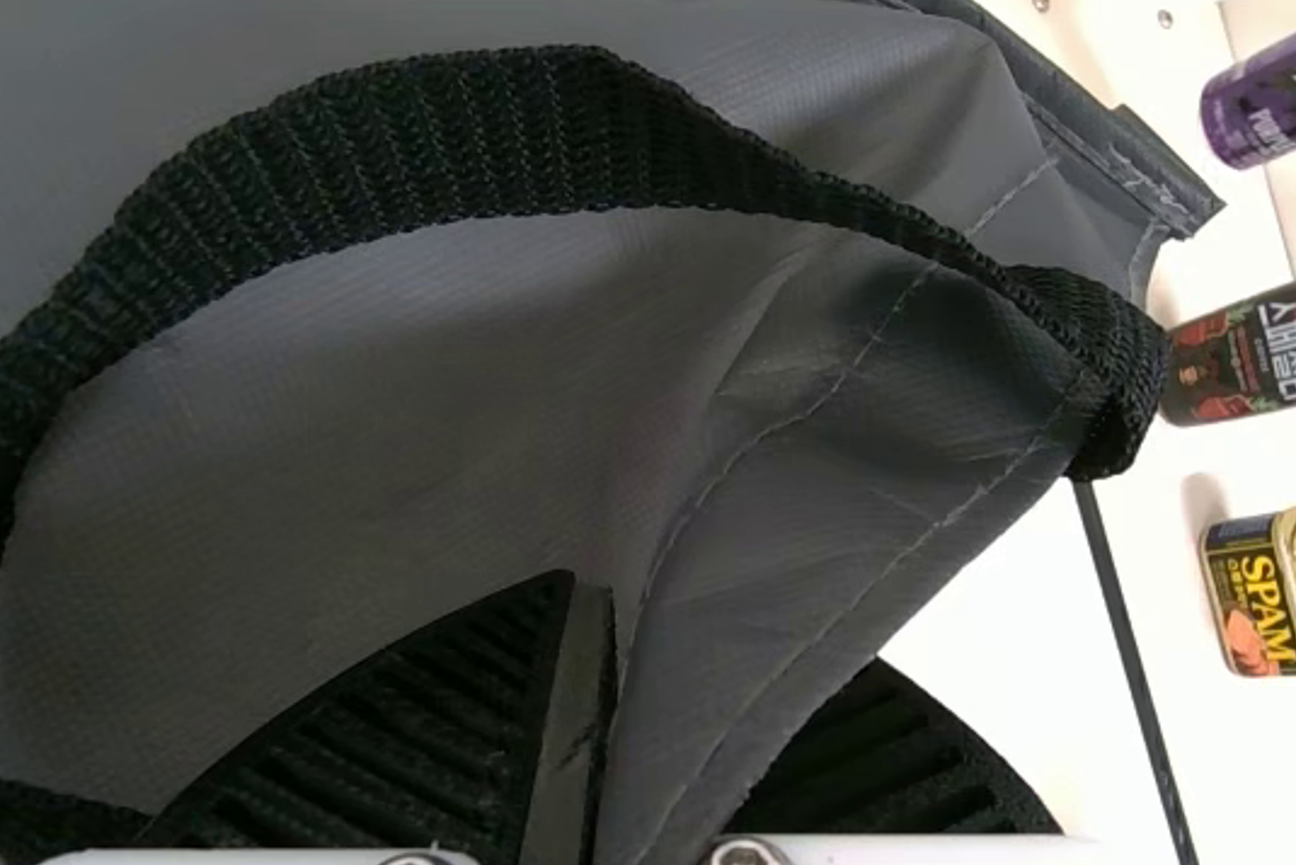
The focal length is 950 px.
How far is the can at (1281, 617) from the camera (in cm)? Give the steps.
Physical size ≈ 9.2 cm
Edges: (1256, 516), (1295, 673)
Apparent size = √((1295 - 1256)² + (673 - 516)²) = 162 px
Depth = focal length · physical size / apparent size = 950 · 9.2 / 162 = 54.0 cm
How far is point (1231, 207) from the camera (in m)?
0.635
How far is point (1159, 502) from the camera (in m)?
0.542
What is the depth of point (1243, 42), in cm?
66.5
